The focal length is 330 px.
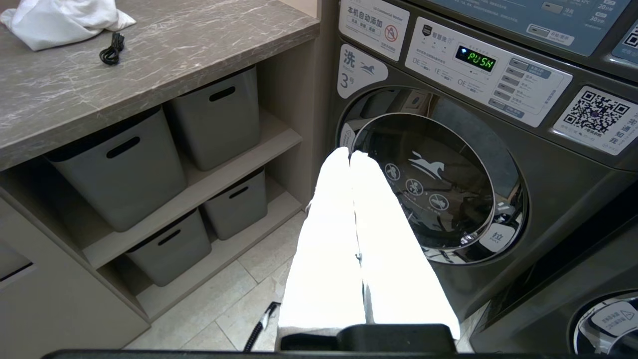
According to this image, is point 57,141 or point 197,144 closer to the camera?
point 57,141

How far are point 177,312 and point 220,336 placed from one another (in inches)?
7.38

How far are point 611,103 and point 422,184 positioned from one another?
0.43 m

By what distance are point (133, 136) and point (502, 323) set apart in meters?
1.12

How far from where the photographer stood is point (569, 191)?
612 millimetres

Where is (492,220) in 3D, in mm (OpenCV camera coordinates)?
(410, 91, 769)

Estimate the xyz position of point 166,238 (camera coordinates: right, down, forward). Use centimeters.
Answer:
(-48.4, 18.0, 104.1)

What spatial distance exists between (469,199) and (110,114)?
782 millimetres

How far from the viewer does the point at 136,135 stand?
2.413 feet

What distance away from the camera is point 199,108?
855 mm

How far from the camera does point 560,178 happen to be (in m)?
0.61

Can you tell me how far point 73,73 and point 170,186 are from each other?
376mm

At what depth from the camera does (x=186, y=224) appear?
3.522ft

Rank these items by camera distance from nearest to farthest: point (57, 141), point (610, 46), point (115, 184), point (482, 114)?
point (610, 46) < point (57, 141) < point (482, 114) < point (115, 184)

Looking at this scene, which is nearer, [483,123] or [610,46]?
[610,46]

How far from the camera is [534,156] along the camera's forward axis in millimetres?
618

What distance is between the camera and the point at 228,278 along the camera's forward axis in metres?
1.29

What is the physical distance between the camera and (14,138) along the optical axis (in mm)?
511

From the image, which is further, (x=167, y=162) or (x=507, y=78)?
(x=167, y=162)

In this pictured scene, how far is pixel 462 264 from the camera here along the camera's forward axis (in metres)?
0.92

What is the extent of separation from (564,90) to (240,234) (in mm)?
1163

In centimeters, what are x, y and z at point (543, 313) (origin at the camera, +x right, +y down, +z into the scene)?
(56.4, 33.2, 81.4)

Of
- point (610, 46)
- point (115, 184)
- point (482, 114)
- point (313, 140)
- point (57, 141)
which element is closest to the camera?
point (610, 46)
